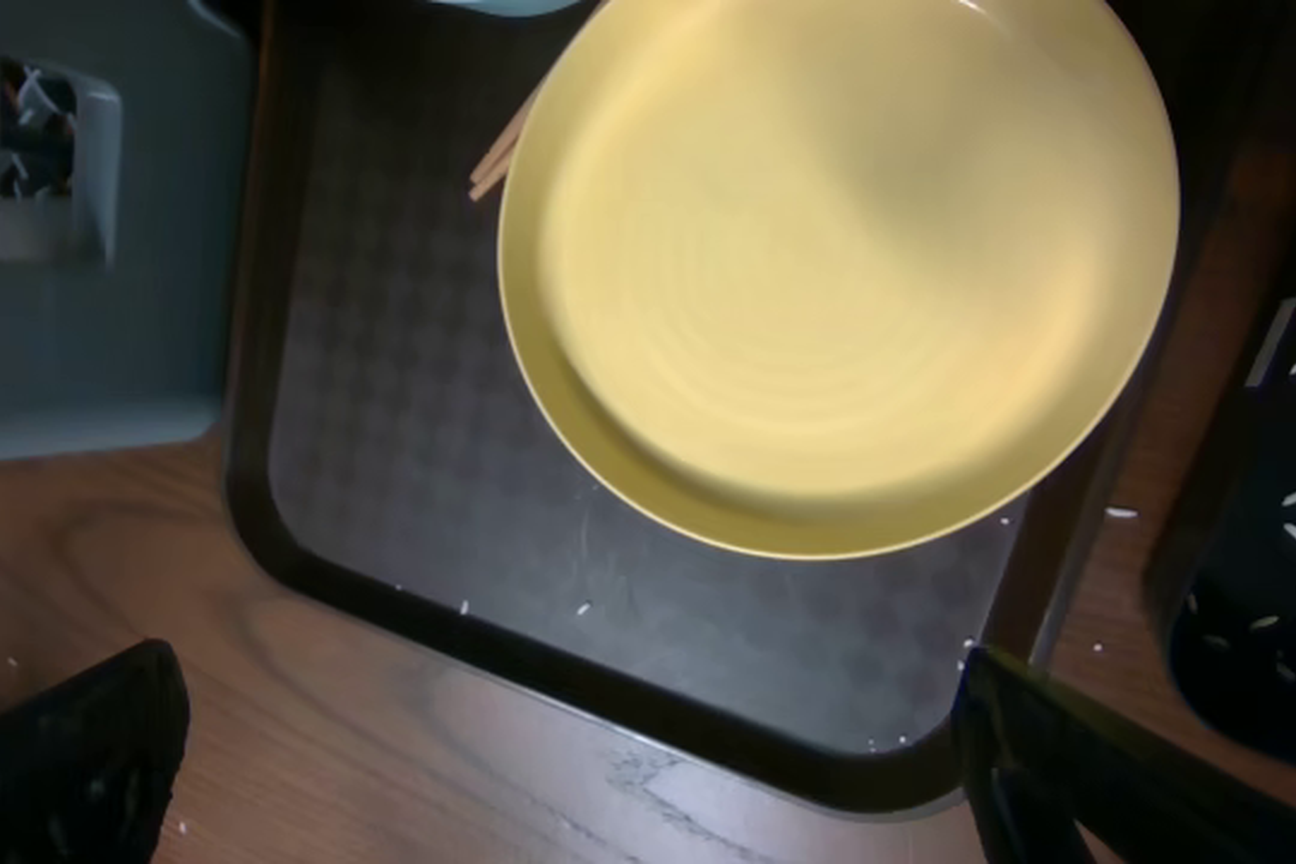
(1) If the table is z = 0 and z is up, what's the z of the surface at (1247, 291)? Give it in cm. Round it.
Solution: Measured up from the table, the surface at (1247, 291) is at 0 cm.
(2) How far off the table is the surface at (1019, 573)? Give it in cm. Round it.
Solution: Measured up from the table, the surface at (1019, 573) is at 0 cm.
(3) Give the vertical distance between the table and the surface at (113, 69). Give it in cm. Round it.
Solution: The surface at (113, 69) is 6 cm above the table.
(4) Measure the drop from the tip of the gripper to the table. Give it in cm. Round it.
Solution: To bring its tips level with the table, the hand must descend 18 cm.
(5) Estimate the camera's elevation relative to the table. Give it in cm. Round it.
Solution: The camera is 26 cm above the table.
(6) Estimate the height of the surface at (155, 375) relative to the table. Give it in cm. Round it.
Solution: Measured up from the table, the surface at (155, 375) is at 4 cm.
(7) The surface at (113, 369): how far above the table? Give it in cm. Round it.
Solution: The surface at (113, 369) is 5 cm above the table.
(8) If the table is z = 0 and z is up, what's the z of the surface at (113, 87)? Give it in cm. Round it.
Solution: Relative to the table, the height of the surface at (113, 87) is 6 cm.
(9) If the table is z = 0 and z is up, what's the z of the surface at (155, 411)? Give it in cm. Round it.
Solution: The surface at (155, 411) is 3 cm above the table.
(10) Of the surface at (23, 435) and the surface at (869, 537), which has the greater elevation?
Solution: The one that's higher is the surface at (23, 435).
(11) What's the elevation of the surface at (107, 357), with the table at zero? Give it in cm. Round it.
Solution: Relative to the table, the height of the surface at (107, 357) is 6 cm.
